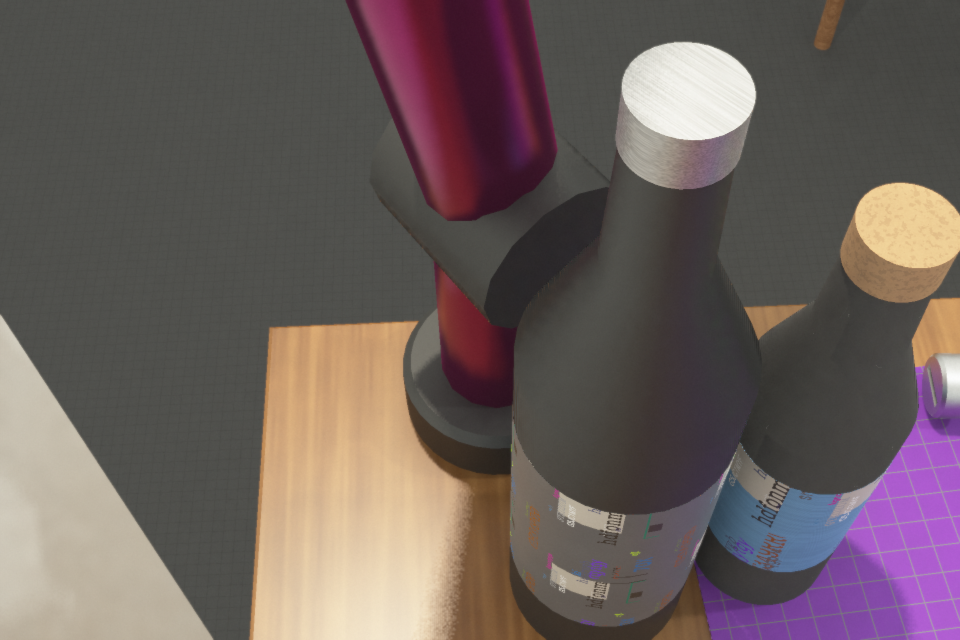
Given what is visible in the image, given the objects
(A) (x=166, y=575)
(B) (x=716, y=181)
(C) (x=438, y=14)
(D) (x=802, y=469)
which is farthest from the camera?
(A) (x=166, y=575)

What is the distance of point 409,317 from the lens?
1.717 meters

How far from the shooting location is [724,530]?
18.52 inches

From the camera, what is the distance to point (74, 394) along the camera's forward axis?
5.428ft

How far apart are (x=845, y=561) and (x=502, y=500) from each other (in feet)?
0.505

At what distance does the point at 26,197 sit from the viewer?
6.064 ft

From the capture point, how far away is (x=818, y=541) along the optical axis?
44.8 centimetres

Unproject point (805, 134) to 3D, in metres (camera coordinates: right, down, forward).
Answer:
(0.527, -0.300, 1.898)

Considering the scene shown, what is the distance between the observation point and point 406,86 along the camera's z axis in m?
0.341

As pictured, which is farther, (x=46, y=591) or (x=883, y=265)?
(x=46, y=591)

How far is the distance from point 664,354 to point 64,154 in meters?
1.756

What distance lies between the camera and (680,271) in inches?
11.74

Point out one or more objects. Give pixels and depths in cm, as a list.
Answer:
- bottle (636, 367): 32.2 cm

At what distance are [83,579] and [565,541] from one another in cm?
40.2

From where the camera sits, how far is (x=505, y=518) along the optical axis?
0.532 metres

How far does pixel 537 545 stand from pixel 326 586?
130 mm

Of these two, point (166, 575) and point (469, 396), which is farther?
point (166, 575)

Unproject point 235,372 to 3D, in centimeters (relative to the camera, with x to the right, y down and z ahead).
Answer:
(-34.8, 7.5, 167.1)
